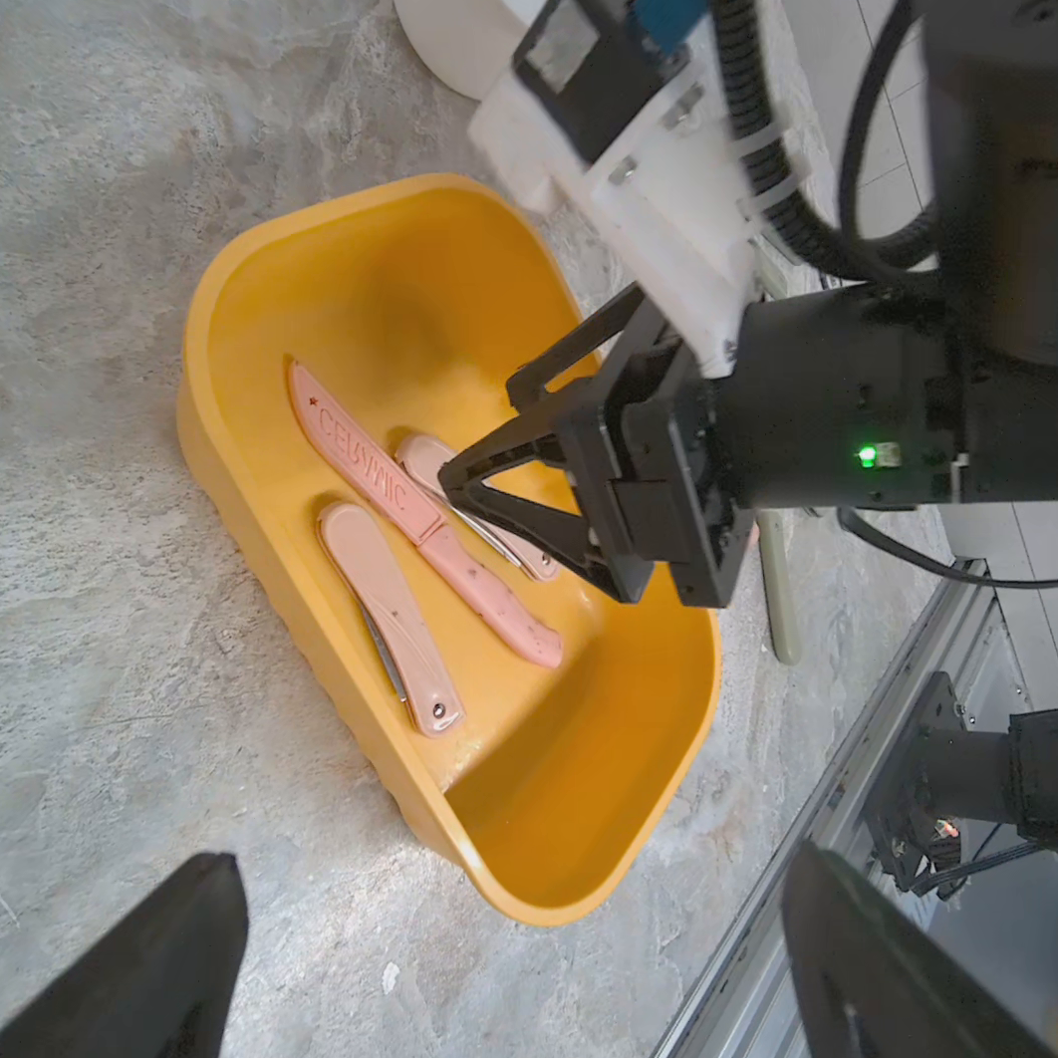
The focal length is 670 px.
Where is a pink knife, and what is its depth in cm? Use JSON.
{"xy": [337, 433], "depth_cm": 26.5}
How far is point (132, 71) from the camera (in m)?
0.246
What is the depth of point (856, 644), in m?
0.526
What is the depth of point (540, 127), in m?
0.153
